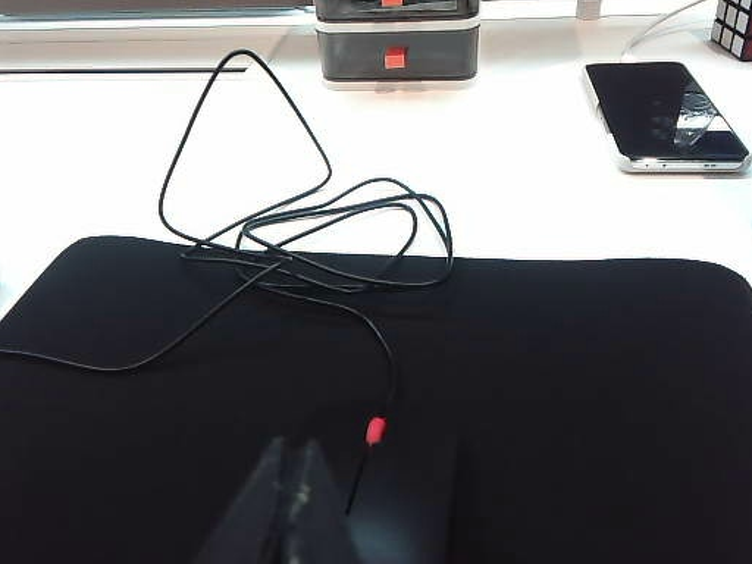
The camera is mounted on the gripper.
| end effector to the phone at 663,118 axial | 14 inches |
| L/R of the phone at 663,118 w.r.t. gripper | right |
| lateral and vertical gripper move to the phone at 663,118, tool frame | 8 inches to the right, then 4 inches down |
